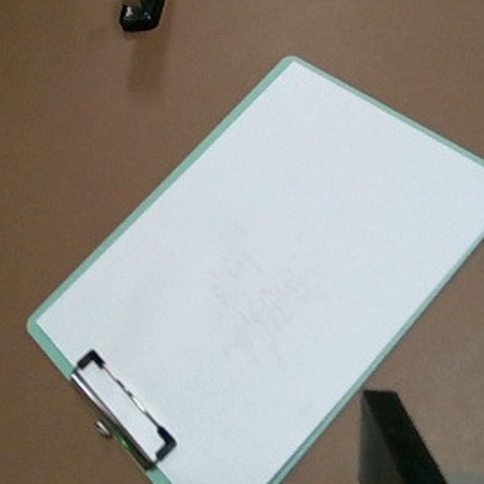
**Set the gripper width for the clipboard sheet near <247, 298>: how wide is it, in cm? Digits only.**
27.9

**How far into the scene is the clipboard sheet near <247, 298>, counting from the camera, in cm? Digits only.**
49.4

